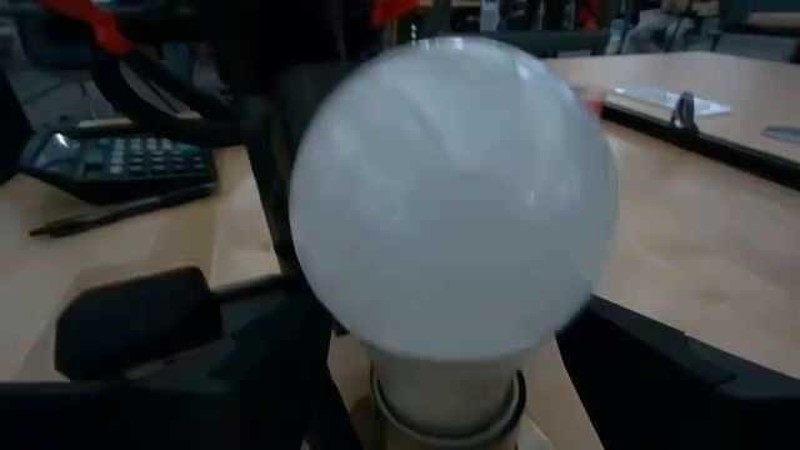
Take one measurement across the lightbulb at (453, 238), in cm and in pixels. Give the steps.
Actual size ≈ 5.6 cm
Opposite edges: (453, 38), (453, 361)
Size in pixels = 361 - 38 = 323 px
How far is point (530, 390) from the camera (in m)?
0.195
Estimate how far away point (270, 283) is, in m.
0.156
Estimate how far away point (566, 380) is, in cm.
20.0
